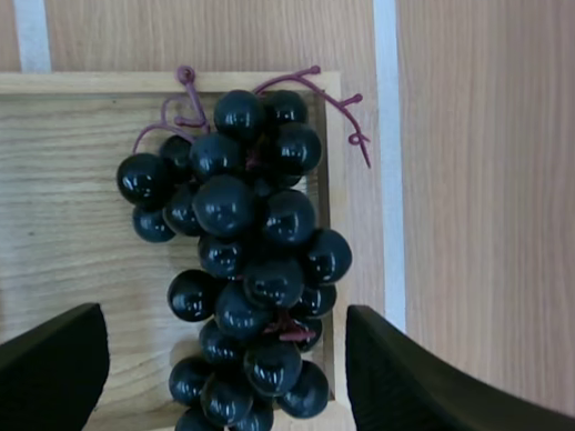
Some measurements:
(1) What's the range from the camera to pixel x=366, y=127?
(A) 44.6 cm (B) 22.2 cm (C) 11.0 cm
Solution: (B)
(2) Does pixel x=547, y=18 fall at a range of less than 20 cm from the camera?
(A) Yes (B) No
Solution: (B)
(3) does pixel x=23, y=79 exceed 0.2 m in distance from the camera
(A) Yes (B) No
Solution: (B)
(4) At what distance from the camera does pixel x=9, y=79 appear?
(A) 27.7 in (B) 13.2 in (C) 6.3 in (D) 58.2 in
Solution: (C)
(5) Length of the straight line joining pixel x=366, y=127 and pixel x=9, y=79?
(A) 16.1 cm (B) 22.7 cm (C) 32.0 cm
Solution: (A)
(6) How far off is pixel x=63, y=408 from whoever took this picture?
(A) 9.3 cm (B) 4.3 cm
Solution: (A)
